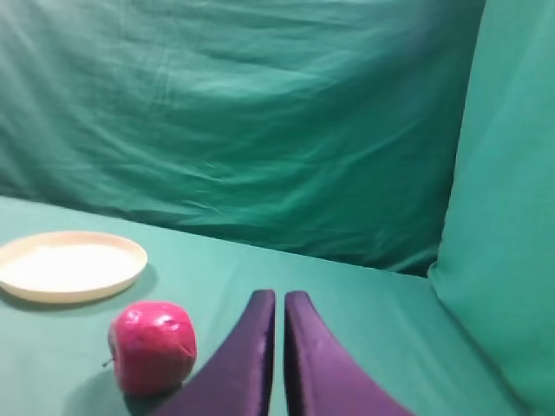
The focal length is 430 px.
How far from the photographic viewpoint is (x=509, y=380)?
1.491 ft

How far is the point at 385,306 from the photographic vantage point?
0.602m

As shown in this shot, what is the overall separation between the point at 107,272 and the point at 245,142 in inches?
12.17

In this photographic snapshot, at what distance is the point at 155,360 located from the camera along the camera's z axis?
36.0 centimetres

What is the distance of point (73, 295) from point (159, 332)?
0.629 feet

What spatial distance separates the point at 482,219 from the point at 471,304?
11.1cm

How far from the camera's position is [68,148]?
2.590 feet

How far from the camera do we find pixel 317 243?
768mm

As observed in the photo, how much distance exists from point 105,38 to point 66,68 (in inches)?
3.56

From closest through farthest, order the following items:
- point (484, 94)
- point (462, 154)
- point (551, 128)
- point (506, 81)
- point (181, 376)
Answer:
point (181, 376) → point (551, 128) → point (506, 81) → point (484, 94) → point (462, 154)

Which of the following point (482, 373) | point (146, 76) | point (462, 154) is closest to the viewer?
point (482, 373)

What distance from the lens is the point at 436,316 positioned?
1.943 ft

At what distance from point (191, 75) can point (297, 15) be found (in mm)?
200

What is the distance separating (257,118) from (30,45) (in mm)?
415

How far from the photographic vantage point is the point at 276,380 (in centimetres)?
42.7

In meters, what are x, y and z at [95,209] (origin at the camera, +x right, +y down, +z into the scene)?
(-0.340, 0.016, 0.810)

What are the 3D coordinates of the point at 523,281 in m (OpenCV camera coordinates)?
(0.259, 0.084, 0.454)

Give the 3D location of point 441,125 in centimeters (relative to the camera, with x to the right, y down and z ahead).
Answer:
(26.6, -12.2, 69.3)

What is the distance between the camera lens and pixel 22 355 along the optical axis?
0.413 metres

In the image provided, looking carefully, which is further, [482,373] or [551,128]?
[482,373]

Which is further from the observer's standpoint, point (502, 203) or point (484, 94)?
point (484, 94)

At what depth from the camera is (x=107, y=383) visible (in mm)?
394

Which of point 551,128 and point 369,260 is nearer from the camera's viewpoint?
point 551,128
